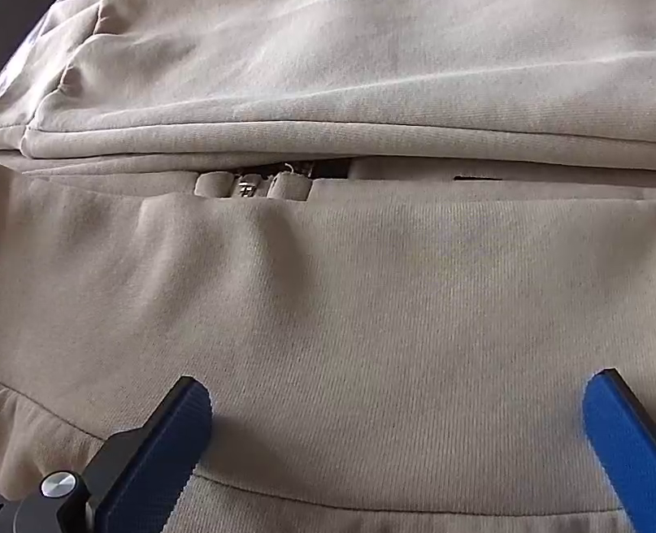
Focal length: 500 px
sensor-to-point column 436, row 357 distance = 12 cm
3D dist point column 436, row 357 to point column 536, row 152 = 7 cm
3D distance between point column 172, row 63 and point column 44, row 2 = 140 cm
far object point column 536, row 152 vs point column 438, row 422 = point column 536, row 152
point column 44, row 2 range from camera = 117 cm
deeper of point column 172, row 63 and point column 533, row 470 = point column 172, row 63
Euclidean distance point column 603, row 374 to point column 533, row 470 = 3 cm
